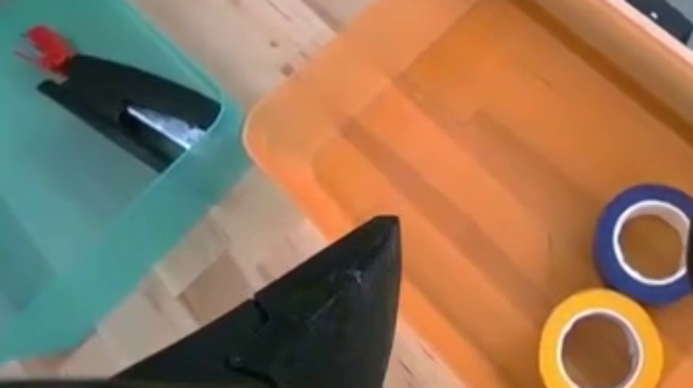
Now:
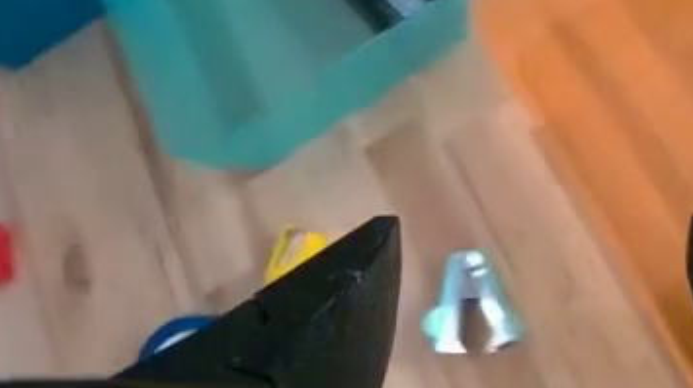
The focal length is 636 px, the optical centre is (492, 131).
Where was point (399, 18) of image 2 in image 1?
[181, 152]
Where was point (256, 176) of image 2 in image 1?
[68, 357]
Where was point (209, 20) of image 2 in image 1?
out of view
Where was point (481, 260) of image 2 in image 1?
hidden
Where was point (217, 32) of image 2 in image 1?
out of view
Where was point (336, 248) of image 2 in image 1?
on the gripper
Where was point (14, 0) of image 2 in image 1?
out of view
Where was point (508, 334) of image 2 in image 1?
out of view
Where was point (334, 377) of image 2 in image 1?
on the gripper
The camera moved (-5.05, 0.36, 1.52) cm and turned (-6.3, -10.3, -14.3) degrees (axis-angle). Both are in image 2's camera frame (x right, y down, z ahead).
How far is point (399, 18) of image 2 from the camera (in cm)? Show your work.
In image 1: (181, 152)
Lens distortion: small
Corrected for the turn = (181, 152) rotated by (6.3, 10.3, 14.3) degrees = (322, 24)
Shift in x = 322 - 399 = -77 px
Pixels from centre = 322 - 492 = -170 px
Depth = (focal length * move right - pixels from centre * move ahead) / shift = (636 * (-5.05) - (-170) * 1.52) / (-77) = (-3211.8 - (-258.4)) / (-77) = -2953.4 / (-77) = 38.4 cm
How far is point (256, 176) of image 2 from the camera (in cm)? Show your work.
In image 1: (68, 357)
Lens distortion: too large to triangulate
Depth by eye ~ 39.3 cm
